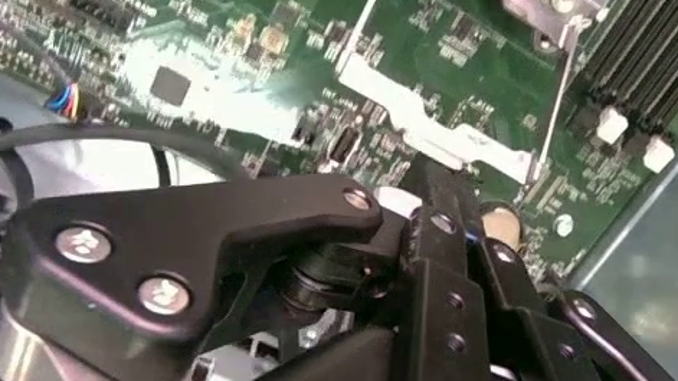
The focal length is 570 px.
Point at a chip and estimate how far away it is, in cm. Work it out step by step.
Pixel: (170, 86)
Opposite edges: (155, 79), (186, 94)
Size in pixels = √((186 - 155)² + (94 - 79)²) = 34 px
True size ≈ 1.1 cm
Depth = focal length × true size / size in pixels = 570 × 1.1 / 34 = 18.4 cm
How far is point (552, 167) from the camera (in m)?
0.21
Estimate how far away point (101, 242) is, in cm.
7.1
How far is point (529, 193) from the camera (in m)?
0.21
